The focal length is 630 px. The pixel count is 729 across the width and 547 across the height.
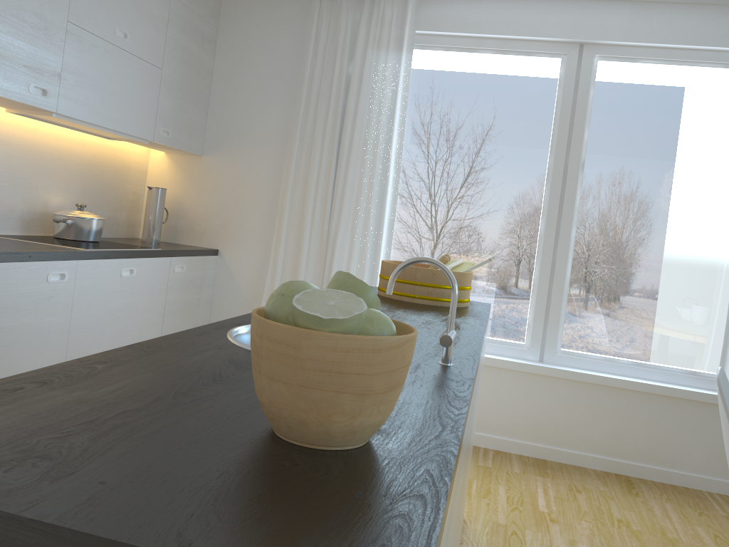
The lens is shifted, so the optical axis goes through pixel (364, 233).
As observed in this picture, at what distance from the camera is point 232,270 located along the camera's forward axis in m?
4.14

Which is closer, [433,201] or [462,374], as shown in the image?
[462,374]

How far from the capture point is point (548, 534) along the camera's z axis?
8.90ft

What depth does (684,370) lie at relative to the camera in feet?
11.8

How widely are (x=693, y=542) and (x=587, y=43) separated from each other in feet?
8.78

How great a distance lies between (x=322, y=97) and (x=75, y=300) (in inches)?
75.7

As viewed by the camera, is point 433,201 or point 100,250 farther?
point 433,201

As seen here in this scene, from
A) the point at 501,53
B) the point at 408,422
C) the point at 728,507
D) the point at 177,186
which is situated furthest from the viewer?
the point at 177,186

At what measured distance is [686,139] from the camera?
143 inches

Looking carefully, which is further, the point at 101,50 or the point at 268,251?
the point at 268,251

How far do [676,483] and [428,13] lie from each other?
3086mm

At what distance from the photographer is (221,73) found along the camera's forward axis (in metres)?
4.18

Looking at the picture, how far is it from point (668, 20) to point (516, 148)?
109 centimetres

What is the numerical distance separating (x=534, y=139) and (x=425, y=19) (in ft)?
3.27

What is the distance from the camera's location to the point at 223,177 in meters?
4.17

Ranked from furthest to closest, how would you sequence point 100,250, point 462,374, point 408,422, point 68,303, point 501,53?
point 501,53 > point 100,250 > point 68,303 > point 462,374 > point 408,422

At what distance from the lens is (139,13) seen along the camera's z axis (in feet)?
10.9

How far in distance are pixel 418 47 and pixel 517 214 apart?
3.99ft

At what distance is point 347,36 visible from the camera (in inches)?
155

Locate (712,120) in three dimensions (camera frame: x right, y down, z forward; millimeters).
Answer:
(1995, -648, 3615)

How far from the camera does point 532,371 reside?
144 inches

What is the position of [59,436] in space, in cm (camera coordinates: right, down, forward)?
(-32, 21, 66)

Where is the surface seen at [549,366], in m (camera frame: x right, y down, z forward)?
(1.08, 0.77, 3.67)
